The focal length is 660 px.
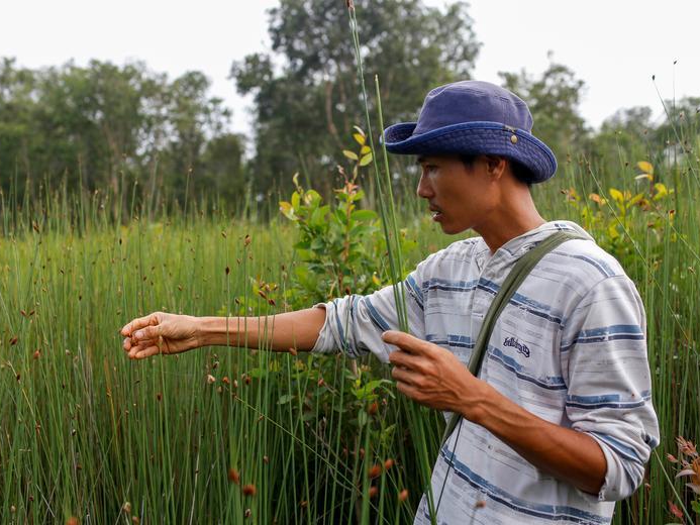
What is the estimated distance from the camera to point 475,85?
58.7 inches

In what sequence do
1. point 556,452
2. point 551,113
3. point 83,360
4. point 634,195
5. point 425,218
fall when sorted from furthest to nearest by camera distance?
point 551,113
point 425,218
point 634,195
point 83,360
point 556,452

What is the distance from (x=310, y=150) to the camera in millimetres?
25055

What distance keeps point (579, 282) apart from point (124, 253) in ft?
6.80

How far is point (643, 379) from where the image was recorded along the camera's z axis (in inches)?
50.6

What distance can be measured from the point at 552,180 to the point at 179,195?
26.4 meters

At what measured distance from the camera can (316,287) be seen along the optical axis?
2380 millimetres

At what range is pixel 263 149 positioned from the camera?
85.3ft

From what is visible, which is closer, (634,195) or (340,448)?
(340,448)

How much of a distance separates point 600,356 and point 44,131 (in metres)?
36.1

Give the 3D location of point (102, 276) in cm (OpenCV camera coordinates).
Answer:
(-101, 6, 269)

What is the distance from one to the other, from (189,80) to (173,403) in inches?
1468

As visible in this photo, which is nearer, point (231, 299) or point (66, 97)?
point (231, 299)

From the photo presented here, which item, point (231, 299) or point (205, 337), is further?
point (231, 299)

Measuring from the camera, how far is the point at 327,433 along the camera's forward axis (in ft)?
7.93

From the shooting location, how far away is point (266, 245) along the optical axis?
3615mm

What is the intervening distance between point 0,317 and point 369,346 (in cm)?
159

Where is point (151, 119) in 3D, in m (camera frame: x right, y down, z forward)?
(-10.40, -7.47, 34.57)

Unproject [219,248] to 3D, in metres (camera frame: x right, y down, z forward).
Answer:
(-0.66, -0.07, 3.38)

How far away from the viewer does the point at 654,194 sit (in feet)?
11.2

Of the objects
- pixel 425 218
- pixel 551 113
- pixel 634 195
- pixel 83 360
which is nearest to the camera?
pixel 83 360

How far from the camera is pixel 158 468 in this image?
1.60m

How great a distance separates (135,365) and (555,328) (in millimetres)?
1363
